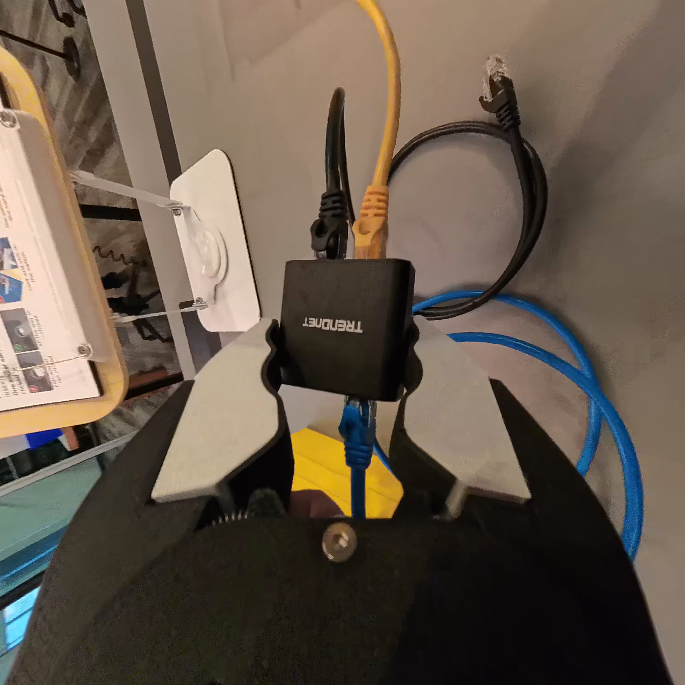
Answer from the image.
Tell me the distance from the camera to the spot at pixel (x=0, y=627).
Roughly 383.0 cm.
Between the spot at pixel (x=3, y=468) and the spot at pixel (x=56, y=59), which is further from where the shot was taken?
The spot at pixel (x=3, y=468).
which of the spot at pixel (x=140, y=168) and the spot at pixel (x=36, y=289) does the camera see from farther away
The spot at pixel (x=140, y=168).
